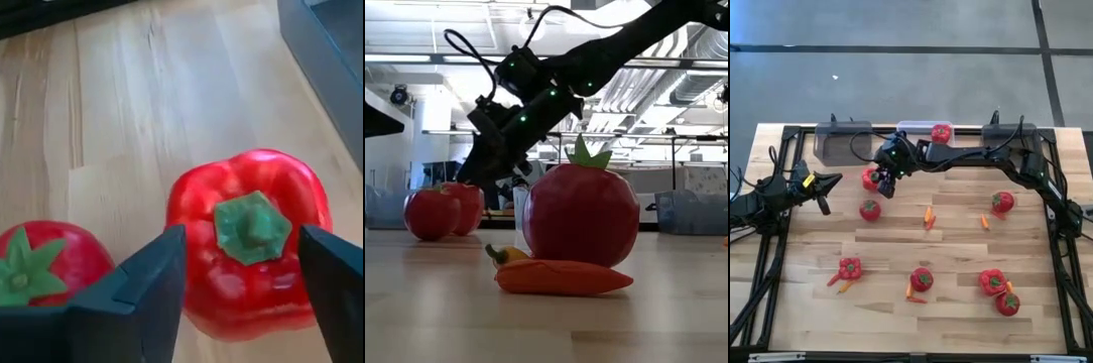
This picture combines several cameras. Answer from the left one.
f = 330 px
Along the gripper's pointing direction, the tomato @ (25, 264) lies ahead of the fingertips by 21mm.
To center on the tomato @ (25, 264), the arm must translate left.
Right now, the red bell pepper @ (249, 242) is 4mm from the gripper tips.
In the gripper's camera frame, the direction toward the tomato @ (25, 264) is down.
